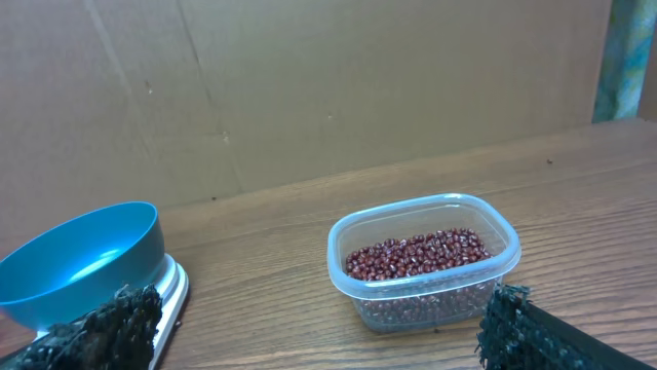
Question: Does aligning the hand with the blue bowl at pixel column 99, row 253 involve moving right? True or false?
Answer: false

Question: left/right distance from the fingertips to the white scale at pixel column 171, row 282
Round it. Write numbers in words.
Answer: seven inches left

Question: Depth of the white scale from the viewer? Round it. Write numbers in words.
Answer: fifteen inches

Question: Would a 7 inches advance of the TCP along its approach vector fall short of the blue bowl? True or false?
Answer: true

